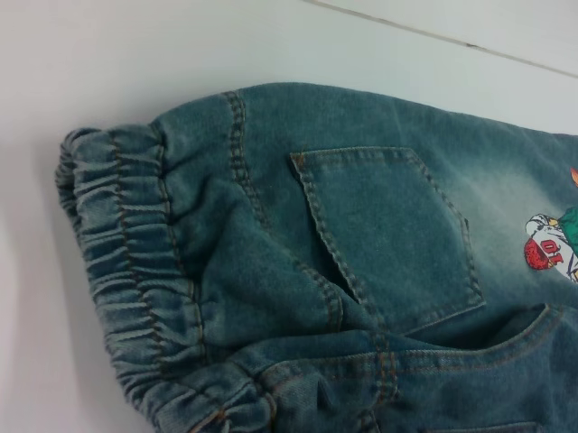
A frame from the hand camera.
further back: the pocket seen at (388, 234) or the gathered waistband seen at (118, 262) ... the pocket
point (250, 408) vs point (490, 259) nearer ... point (250, 408)
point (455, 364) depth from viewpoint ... 0.277 m
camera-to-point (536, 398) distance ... 0.318 m
